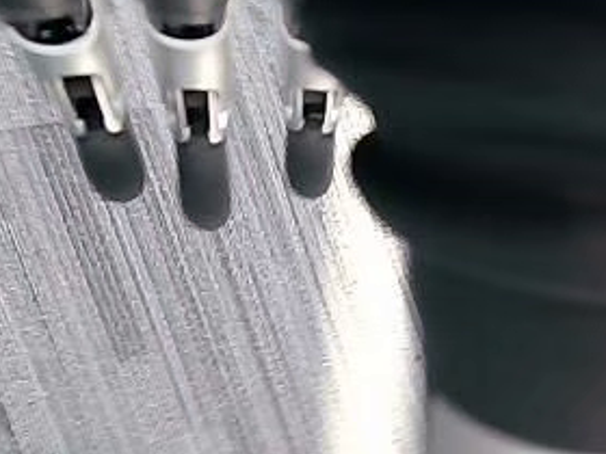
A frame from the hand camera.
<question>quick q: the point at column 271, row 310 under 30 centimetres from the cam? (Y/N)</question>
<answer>N</answer>
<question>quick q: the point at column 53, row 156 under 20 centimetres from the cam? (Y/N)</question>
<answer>N</answer>
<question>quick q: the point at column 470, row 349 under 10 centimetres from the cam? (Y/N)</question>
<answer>Y</answer>
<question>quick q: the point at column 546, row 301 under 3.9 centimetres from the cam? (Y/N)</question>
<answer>N</answer>
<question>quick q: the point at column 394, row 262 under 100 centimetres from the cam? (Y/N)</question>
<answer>Y</answer>
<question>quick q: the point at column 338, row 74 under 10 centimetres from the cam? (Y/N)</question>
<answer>Y</answer>
